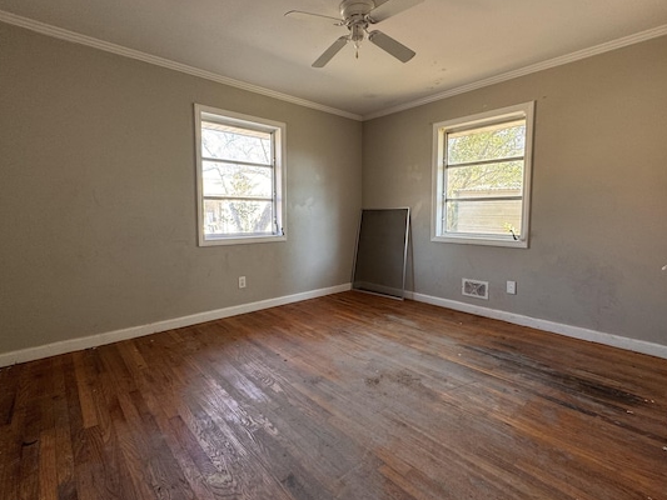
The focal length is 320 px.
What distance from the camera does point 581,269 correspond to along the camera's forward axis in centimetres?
293

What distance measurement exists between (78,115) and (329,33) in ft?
6.91

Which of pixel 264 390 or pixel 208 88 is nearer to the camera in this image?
pixel 264 390

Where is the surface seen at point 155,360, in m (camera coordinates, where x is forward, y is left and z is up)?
(2.54, 1.37, -0.85)

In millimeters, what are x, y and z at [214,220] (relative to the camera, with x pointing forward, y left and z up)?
(3479, 1284, 327)

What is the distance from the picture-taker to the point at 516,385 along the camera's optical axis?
220cm

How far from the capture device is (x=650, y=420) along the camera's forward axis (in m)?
1.84

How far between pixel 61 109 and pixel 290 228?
2388 millimetres

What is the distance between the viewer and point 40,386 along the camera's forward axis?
2.15 metres

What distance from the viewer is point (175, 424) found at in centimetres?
179

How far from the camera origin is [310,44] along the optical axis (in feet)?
8.55

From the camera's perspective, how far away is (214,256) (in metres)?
3.44

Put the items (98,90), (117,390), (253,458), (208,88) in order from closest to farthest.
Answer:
(253,458), (117,390), (98,90), (208,88)

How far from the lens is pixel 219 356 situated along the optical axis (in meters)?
2.62

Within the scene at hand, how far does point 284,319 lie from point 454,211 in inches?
92.2

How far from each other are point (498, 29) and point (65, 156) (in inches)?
138

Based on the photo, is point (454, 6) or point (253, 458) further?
point (454, 6)

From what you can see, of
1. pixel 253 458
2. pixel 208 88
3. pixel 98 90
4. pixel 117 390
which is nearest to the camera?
pixel 253 458

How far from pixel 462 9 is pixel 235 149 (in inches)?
97.8

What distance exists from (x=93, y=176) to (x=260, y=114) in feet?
5.89

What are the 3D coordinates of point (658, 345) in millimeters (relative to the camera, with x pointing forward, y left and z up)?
(2616, -2569, -748)

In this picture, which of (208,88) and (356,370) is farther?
(208,88)

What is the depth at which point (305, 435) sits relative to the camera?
1.71 m
